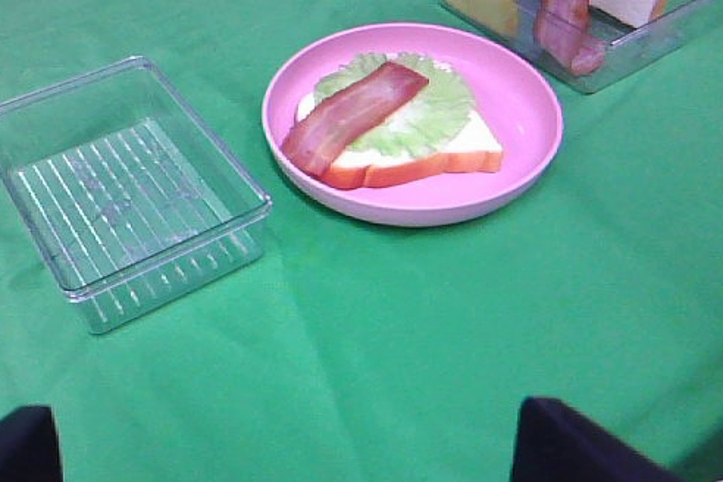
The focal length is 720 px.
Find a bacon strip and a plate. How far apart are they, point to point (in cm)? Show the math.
Bacon strip: pixel (363, 103), depth ≈ 52.2 cm
Plate: pixel (516, 102), depth ≈ 54.6 cm
Offset in the image plane ≈ 11.7 cm
Depth offset = 54.6 − 52.2 = 2.4 cm
Straight-line distance = √(offset in the image plane² + depth offset²) = √(11.7² + 2.4²) = 11.9 cm
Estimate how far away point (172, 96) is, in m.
0.509
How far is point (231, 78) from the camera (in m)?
0.601
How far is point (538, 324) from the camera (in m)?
0.433
